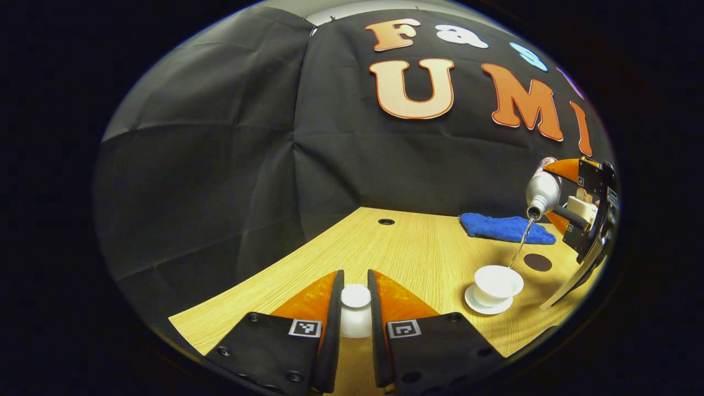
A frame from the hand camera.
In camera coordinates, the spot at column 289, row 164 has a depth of 65.5cm.
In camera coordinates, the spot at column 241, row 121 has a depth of 40.6cm.
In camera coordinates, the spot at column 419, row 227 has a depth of 52.4cm.
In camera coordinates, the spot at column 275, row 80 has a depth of 46.7cm.
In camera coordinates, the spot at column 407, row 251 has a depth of 38.2cm.
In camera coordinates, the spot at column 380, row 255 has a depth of 36.7cm.
